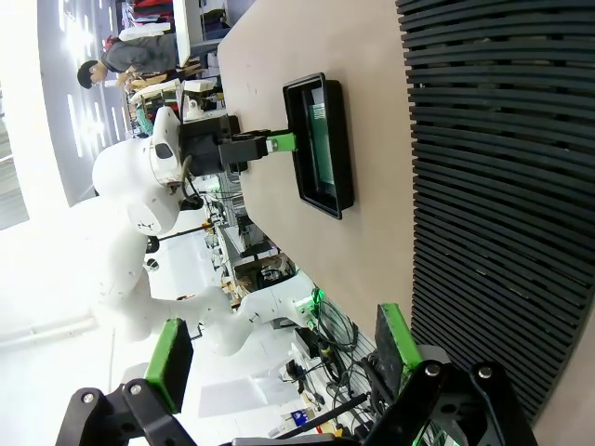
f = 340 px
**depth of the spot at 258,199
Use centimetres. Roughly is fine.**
about 96 centimetres

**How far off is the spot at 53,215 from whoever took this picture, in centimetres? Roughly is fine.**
about 330 centimetres

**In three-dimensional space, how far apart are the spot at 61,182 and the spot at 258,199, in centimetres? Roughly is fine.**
about 358 centimetres

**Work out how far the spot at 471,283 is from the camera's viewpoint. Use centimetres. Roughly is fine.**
about 26 centimetres

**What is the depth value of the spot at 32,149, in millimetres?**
about 2973 millimetres

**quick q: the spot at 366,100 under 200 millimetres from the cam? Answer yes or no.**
no

